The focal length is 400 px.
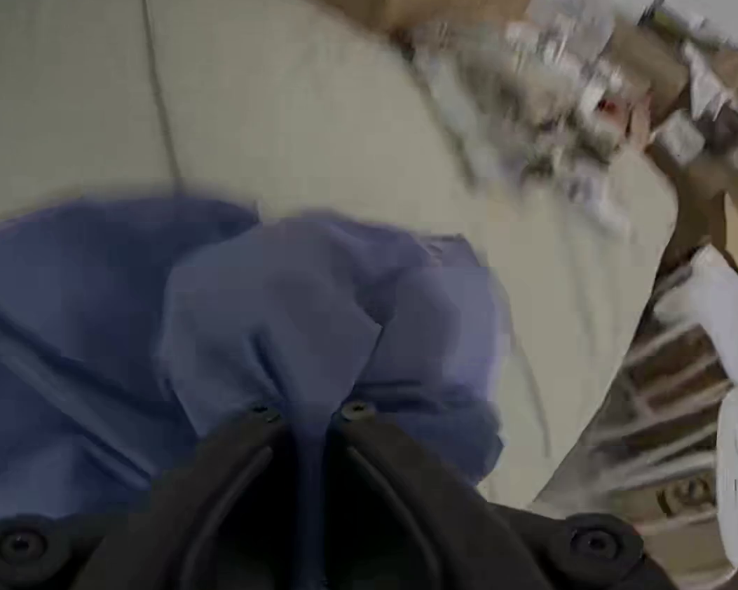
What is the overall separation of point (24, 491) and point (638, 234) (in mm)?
775

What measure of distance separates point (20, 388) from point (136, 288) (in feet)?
0.32

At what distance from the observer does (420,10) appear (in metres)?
0.60

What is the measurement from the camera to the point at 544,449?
29.9 cm

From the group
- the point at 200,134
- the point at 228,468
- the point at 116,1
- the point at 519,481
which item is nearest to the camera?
the point at 228,468

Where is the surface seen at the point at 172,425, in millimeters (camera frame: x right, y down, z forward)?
(-101, 74, 189)

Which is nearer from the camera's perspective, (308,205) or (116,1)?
(308,205)

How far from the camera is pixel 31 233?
0.20 meters

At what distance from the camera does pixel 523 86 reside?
1.746 feet

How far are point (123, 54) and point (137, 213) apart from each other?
0.28m

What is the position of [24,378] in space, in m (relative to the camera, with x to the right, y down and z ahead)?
(-0.189, 0.058, 0.166)

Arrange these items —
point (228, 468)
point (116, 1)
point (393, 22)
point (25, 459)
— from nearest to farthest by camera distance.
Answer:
1. point (228, 468)
2. point (25, 459)
3. point (116, 1)
4. point (393, 22)

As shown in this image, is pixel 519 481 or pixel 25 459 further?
pixel 519 481

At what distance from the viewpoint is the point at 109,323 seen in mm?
203

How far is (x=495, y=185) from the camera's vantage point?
1.530 feet

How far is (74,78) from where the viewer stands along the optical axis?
0.30 m

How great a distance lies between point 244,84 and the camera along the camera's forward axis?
39.7cm

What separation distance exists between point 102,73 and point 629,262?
728 millimetres

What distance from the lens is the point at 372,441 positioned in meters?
0.09

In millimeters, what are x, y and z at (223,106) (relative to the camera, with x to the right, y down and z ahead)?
(-150, -197, 364)

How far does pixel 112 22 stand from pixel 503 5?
84.4 centimetres

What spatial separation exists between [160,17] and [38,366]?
518 mm

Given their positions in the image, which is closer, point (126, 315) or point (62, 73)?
point (126, 315)
